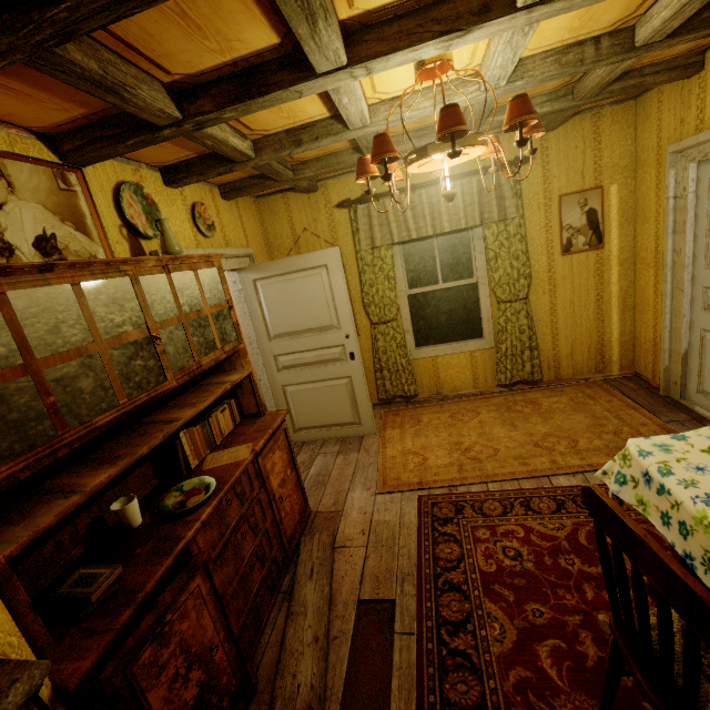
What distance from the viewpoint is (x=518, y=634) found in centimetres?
181

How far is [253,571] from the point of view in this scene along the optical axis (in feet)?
6.95

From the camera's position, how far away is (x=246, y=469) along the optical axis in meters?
2.20

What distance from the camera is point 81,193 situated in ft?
6.63

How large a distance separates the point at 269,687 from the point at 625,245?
4.88 m

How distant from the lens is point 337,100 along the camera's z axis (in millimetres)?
1928

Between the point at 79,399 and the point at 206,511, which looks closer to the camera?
the point at 79,399

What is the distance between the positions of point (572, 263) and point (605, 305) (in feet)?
2.04

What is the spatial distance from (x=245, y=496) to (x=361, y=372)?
77.5 inches

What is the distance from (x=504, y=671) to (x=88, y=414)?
2.16 metres

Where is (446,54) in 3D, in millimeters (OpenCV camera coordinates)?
(475, -1559, 1844)

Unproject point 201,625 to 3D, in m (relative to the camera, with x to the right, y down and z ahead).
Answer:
(-0.67, 1.18, 1.55)

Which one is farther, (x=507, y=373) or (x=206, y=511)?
(x=507, y=373)

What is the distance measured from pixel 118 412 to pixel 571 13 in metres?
2.86

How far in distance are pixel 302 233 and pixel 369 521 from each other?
331 centimetres

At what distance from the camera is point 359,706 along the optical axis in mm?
1682

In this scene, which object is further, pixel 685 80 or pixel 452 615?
pixel 685 80

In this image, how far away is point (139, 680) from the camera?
1.28 m

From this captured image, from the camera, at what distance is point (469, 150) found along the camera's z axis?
2.15 metres

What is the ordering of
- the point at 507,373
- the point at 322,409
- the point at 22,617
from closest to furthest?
the point at 22,617 < the point at 322,409 < the point at 507,373

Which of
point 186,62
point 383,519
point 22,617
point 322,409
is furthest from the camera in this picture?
point 322,409

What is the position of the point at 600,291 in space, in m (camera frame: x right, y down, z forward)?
(2.78, -0.72, 4.02)

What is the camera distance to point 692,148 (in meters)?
2.88
